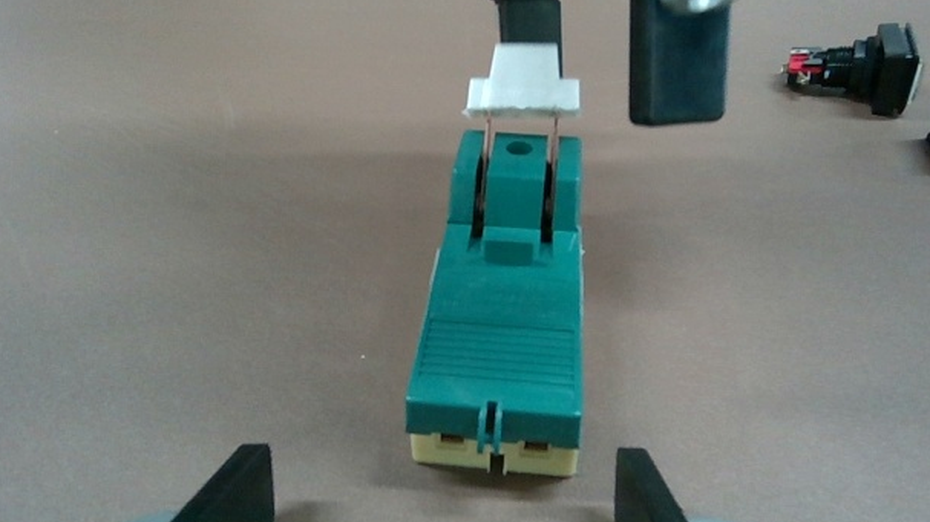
1. In the left-right direction, how far is the load switch at <500, 328> from the fingers, in inches?
right: 0.6
